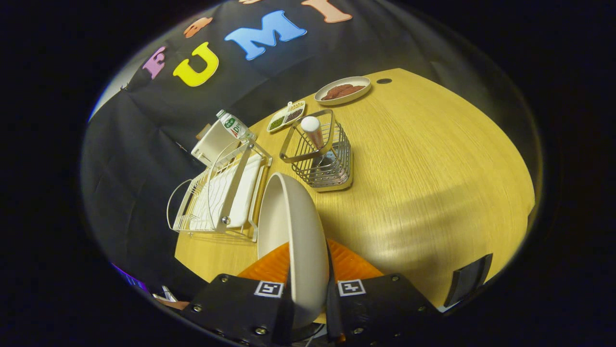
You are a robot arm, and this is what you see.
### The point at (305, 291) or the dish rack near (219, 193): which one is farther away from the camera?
Farther: the dish rack near (219, 193)

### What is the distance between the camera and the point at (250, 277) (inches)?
Around 2.9 in.

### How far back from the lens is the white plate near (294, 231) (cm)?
9.1 cm.

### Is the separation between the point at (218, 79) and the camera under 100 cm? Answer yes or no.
yes

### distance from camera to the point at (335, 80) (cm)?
Around 61.6 cm.

